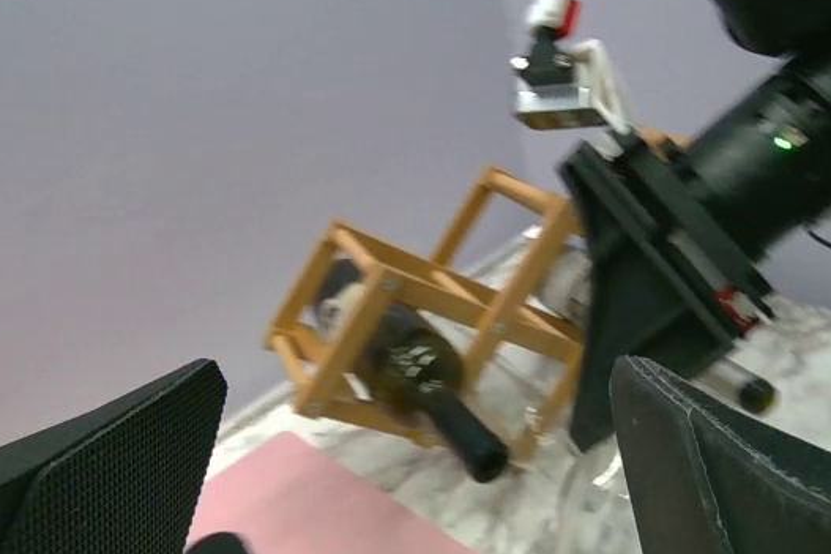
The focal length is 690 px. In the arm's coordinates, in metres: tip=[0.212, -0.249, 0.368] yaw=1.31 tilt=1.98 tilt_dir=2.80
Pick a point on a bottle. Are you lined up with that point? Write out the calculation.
Bottle: pixel (406, 366)
Spot straight below the gripper: below the image
Offset right in the image ≈ -0.053 m
Offset up in the image ≈ 0.285 m
Image right, in the arm's axes = (cos(yaw), sin(yaw)) = (cos(1.31), sin(1.31)) = (0.258, 0.966)
Image up, in the arm's axes = (-sin(yaw), cos(yaw)) = (-0.966, 0.258)
Move = offset right × image right + offset up × image up = -0.053 × (0.258, 0.966) + 0.285 × (-0.966, 0.258) = (-0.289, 0.022) m
Target = tip + move = (0.212, -0.249) + (-0.289, 0.022) = (-0.077, -0.227) m
Distance to move = √((-0.289)² + 0.022²) = 0.290 m
Lined up (within 0.02 m)? 0.290 ≥ 0.02, so no
